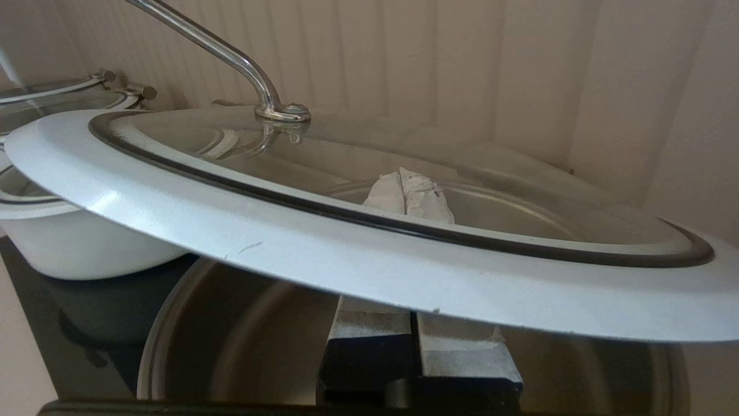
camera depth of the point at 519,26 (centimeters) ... 33
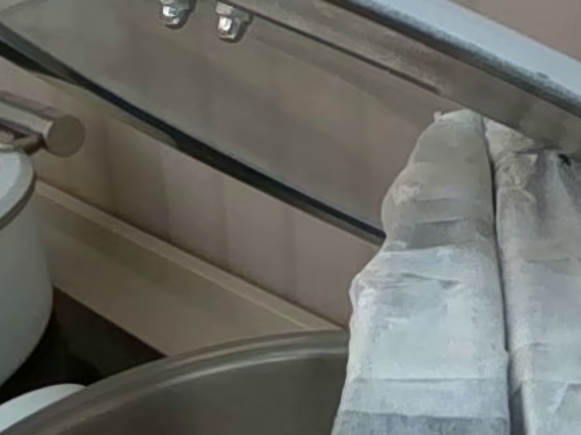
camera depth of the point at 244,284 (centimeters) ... 66
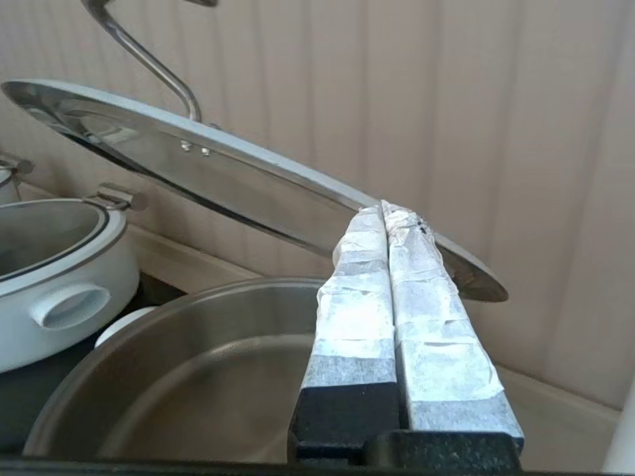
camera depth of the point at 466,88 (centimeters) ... 36
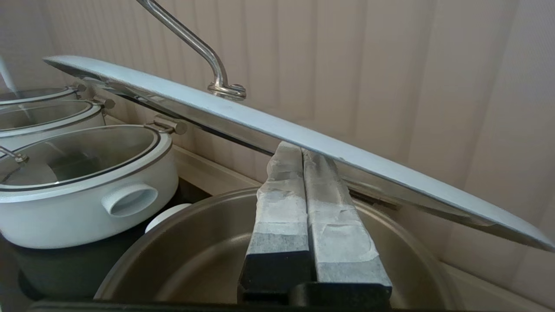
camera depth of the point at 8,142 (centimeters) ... 64
